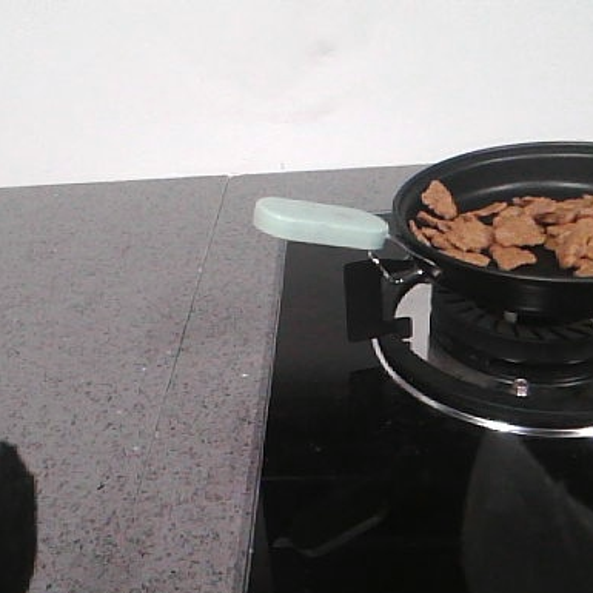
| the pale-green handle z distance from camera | 33.3 cm |
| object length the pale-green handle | 6.3 cm |
